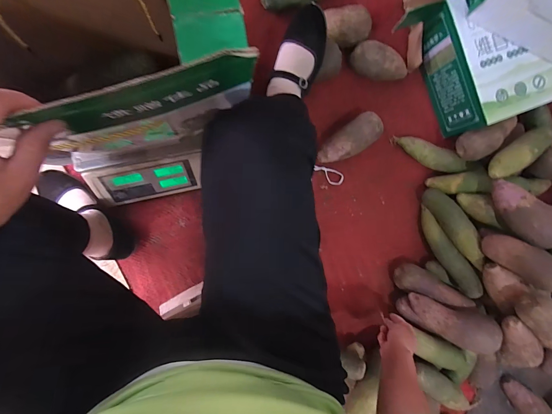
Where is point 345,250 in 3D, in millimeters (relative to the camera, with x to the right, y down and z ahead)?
(174, 110, 709)

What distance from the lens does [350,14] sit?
1.952 ft

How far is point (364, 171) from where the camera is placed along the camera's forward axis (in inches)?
27.17

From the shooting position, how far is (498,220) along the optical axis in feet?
2.035

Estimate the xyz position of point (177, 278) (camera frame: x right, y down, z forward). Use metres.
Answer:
(-0.234, 0.169, 0.666)

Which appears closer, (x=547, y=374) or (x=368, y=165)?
(x=368, y=165)

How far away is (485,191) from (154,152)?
711 millimetres

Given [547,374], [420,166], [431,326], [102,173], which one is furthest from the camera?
[547,374]

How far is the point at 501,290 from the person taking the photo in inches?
23.93

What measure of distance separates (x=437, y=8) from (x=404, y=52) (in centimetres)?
12.6

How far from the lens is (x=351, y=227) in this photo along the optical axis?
2.322ft

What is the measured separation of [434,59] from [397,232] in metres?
0.417

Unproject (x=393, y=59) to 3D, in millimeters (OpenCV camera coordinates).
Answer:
(264, -331, 632)

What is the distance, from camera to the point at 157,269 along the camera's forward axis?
654 millimetres

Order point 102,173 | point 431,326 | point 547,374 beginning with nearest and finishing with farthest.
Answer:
point 102,173 < point 431,326 < point 547,374

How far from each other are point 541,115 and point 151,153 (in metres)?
0.891

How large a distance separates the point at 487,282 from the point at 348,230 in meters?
0.318

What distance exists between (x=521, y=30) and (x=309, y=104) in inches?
17.57

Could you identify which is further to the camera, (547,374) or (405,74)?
(547,374)

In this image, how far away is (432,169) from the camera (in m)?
0.689

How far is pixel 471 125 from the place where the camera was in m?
0.623

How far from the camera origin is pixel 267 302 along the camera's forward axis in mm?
291

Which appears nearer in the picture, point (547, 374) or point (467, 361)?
point (467, 361)
